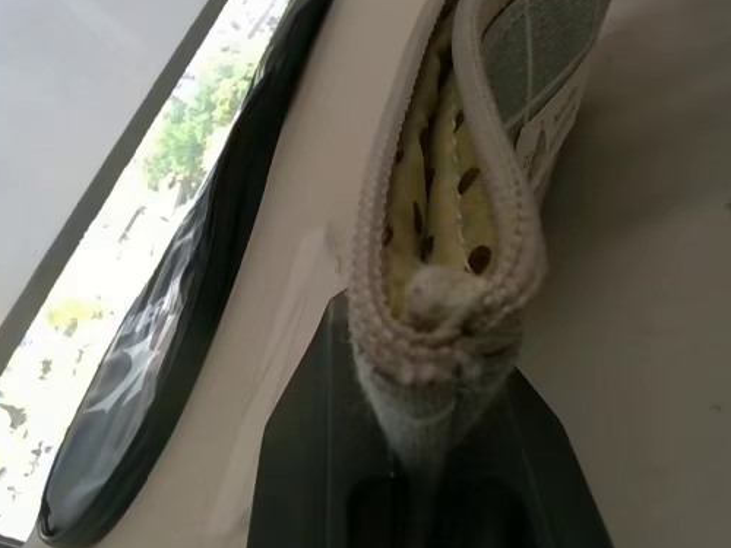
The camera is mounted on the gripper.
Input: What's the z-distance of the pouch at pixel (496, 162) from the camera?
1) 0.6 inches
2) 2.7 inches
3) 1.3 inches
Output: 2) 2.7 inches
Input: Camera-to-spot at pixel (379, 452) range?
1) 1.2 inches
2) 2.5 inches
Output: 2) 2.5 inches
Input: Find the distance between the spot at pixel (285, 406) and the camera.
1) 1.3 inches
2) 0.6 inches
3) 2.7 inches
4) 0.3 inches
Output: 3) 2.7 inches
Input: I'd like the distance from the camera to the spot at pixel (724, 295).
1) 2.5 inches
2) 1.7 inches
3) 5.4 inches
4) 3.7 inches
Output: 3) 5.4 inches
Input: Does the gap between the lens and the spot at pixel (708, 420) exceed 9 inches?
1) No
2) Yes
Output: 1) No
